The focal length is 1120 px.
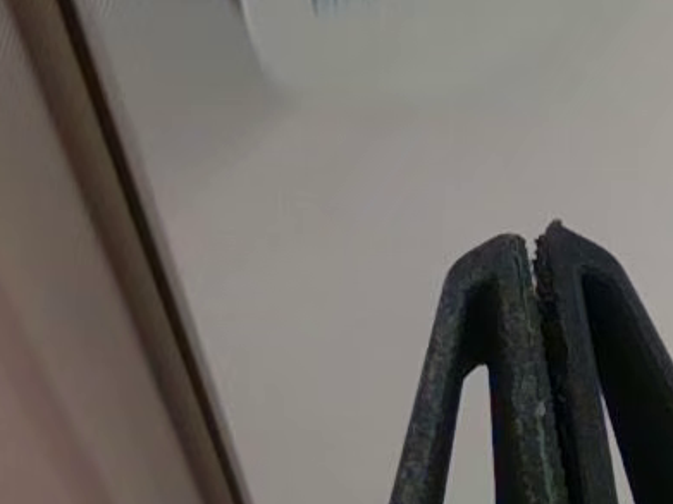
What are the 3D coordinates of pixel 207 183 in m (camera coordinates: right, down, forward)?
(-0.037, -0.020, 0.339)

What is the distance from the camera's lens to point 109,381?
43.3 cm

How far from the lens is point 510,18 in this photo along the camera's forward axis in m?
0.271

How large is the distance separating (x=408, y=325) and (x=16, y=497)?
19.3 centimetres

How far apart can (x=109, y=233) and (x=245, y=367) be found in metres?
0.065

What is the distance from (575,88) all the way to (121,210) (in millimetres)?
154

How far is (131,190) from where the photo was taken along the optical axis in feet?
1.182

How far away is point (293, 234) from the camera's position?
1.198ft

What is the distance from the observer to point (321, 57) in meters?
0.254

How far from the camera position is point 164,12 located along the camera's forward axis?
0.299 metres

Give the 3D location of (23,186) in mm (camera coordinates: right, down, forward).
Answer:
(-97, -20, 363)

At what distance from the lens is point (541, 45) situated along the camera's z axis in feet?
1.150

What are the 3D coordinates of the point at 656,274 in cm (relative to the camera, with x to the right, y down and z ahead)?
(13.3, 0.9, 45.4)

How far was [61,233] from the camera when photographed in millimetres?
381

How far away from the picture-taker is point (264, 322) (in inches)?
15.23
